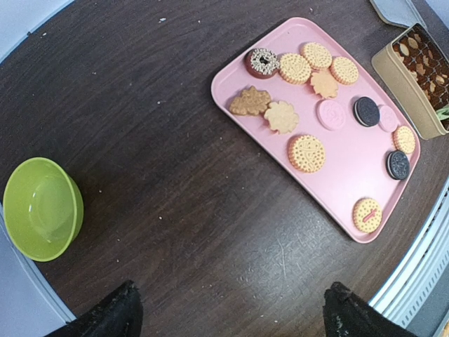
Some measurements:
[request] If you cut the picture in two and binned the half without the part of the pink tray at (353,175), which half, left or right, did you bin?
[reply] Left
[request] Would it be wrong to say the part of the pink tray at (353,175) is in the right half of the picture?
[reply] No
